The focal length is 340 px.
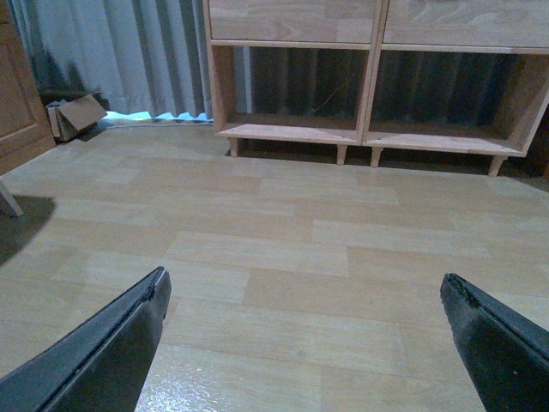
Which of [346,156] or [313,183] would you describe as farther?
[346,156]

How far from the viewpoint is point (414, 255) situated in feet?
3.01

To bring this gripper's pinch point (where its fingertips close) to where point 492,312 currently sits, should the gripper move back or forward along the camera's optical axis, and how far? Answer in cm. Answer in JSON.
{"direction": "back", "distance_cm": 2.1}

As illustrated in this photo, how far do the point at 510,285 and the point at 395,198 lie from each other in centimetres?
43.7

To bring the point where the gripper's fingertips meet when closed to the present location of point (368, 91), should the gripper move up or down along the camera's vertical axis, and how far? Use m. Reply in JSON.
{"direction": "up", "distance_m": 0.458}

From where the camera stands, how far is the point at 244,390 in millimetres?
598

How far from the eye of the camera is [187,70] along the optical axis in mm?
1677

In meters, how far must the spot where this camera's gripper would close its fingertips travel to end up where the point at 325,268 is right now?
0.79

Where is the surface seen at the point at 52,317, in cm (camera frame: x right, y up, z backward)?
(-47.7, -23.1, -73.0)

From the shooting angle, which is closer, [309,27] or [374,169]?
[309,27]

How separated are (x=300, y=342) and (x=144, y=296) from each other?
65.5cm

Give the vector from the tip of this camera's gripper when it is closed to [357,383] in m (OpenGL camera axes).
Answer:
(0.141, -0.291, -0.511)

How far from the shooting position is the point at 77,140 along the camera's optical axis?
1.59 metres

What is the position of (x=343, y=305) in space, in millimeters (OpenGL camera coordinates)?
(156, -215, -771)

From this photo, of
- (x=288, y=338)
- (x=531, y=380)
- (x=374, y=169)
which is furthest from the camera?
(x=374, y=169)

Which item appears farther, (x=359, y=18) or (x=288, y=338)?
(x=359, y=18)

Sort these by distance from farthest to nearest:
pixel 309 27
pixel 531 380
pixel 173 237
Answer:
pixel 309 27 → pixel 173 237 → pixel 531 380

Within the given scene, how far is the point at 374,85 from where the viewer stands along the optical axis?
1249 millimetres

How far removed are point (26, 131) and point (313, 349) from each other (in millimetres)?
1489

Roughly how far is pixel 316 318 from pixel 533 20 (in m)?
1.12

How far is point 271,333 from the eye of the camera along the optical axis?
0.70m

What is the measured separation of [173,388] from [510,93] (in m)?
1.62

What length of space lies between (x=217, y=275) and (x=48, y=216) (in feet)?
2.03

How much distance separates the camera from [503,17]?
1.05 meters

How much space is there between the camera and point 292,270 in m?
0.86

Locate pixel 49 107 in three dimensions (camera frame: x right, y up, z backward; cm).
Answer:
(-101.7, 46.2, -153.2)

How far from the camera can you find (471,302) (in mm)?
87
